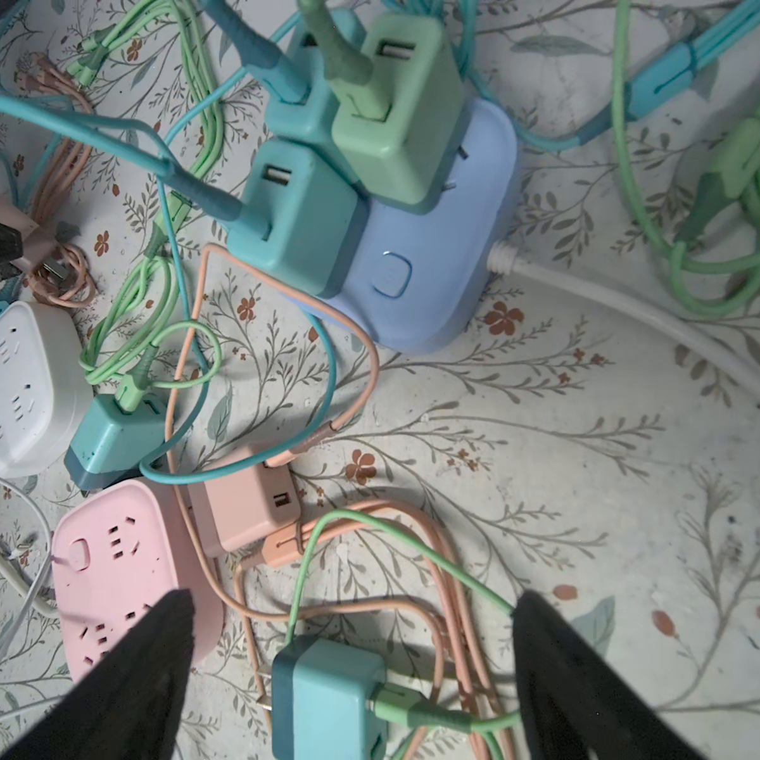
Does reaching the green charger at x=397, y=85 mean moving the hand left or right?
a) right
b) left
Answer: a)
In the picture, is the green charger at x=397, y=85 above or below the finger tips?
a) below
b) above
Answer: b)
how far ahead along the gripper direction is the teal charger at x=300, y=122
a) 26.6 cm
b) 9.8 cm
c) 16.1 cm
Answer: b)
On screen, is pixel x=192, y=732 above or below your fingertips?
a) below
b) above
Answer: a)
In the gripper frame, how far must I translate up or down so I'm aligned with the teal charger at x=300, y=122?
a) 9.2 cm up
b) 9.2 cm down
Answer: a)
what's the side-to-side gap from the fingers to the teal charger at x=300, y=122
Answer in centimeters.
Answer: 1.5 cm to the left.
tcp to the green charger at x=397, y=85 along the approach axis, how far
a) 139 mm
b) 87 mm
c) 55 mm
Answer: b)
